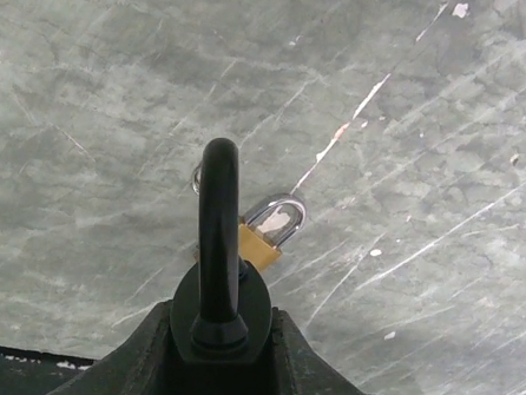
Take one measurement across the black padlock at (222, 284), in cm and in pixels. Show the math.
Actual span ≈ 4.6 cm
Edges: (217, 363), (232, 143)
Span in pixels = √((232 - 217)² + (363 - 143)²) = 221 px
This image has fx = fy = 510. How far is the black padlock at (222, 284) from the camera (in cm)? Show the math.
Depth = focal length · actual span / span in pixels = 510 · 4.6 / 221 = 10.6 cm
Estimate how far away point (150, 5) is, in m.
0.173
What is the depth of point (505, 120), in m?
0.268
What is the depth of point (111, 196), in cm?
22.3
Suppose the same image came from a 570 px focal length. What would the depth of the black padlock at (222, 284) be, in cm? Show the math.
Depth = focal length · actual span / span in pixels = 570 · 4.6 / 221 = 11.9 cm
